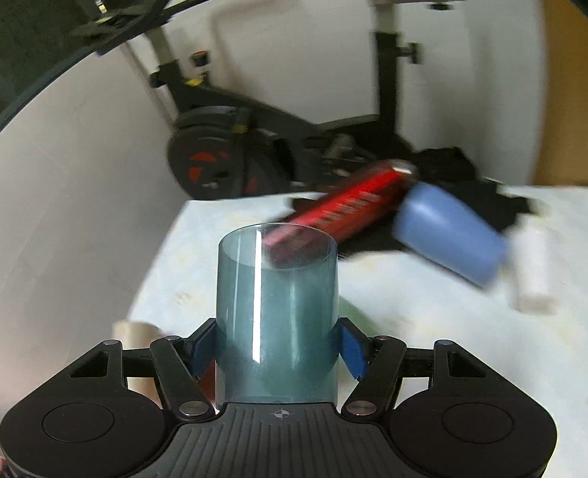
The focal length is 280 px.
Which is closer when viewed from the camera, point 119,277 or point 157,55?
point 157,55

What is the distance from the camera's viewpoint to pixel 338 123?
719 mm

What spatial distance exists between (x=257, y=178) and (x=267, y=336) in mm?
869

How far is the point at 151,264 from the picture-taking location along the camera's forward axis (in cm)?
105.6

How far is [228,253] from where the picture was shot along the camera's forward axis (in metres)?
0.13

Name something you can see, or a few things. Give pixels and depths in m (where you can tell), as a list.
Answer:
- white cup (534, 266)
- translucent teal cup (276, 316): 0.110 m
- blue cup (452, 236): 0.236 m

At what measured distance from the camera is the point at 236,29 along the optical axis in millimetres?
777

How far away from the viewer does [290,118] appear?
736 mm

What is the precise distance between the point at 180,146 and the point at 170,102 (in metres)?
0.38

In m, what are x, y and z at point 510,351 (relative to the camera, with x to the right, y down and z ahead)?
(0.207, 0.102, 0.196)

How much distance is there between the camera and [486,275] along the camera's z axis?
217mm

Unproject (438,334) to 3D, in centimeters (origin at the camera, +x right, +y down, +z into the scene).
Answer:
(14.1, 9.1, 24.1)

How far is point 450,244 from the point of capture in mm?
237

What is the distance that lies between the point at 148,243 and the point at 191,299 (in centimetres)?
77.9

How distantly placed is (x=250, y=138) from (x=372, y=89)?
44.6 centimetres

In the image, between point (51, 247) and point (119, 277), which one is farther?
point (119, 277)

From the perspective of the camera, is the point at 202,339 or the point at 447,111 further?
the point at 447,111

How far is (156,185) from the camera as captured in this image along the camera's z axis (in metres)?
1.08
